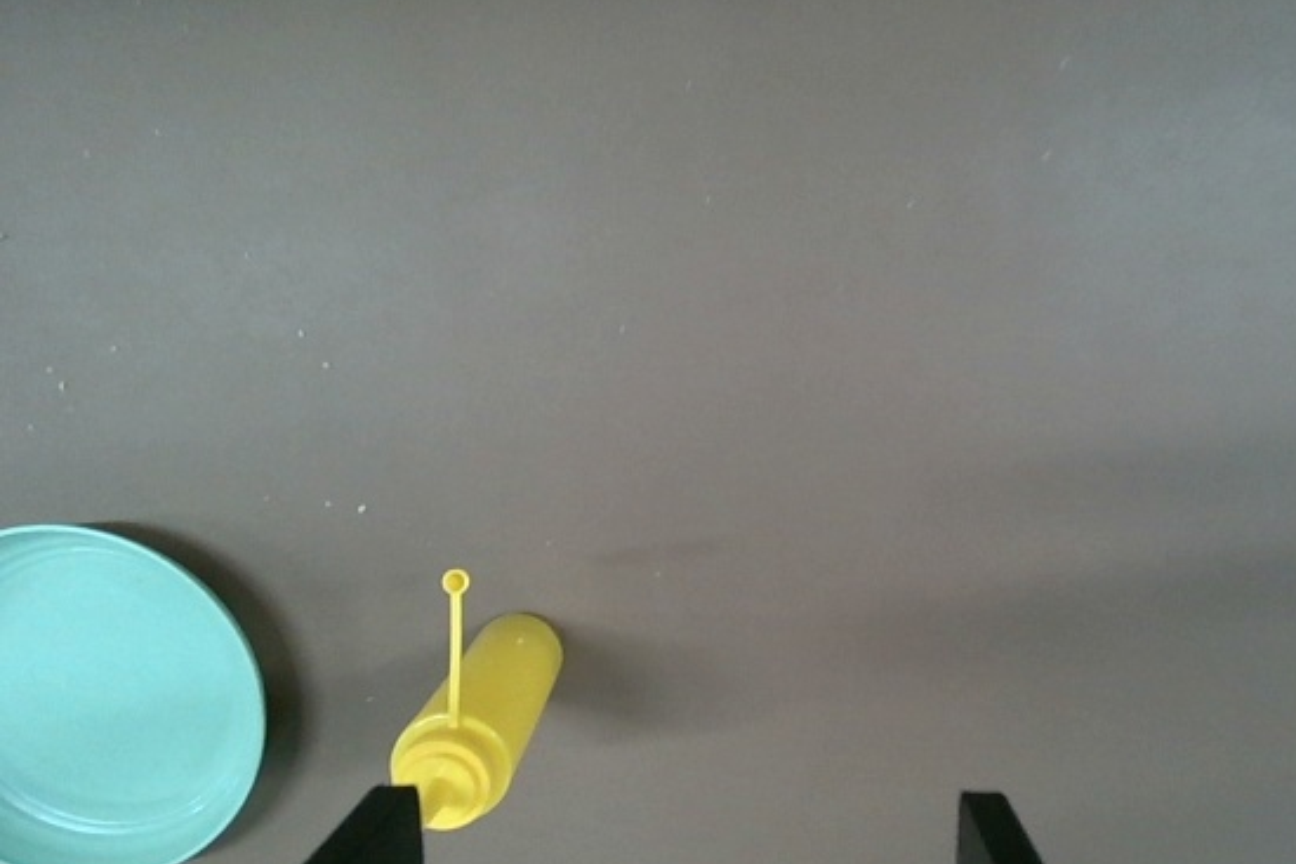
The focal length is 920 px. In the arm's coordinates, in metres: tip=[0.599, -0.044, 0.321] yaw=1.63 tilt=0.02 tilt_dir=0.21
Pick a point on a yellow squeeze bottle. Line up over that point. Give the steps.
Yellow squeeze bottle: at (458, 752)
Going straight down, the gripper lands at: (731, 511)
Error right in the picture: about -0.103 m
Error up in the picture: about -0.068 m
Picture right, in the arm's axes = (cos(yaw), sin(yaw)) = (cos(1.63), sin(1.63)) = (-0.059, 0.998)
Picture up, in the arm's axes = (-sin(yaw), cos(yaw)) = (-0.998, -0.059)
Move = error right * picture right + error up * picture up = -0.103 * (-0.059, 0.998) + (-0.068) * (-0.998, -0.059) = (0.074, -0.099) m
New position = tip + move = (0.599, -0.044) + (0.074, -0.099) = (0.673, -0.143) m
Length of the move = sqrt(0.074^2 + (-0.099)^2) = 0.124 m
Lined up before the move (within 0.02 m)? 0.124 >= 0.02, so no
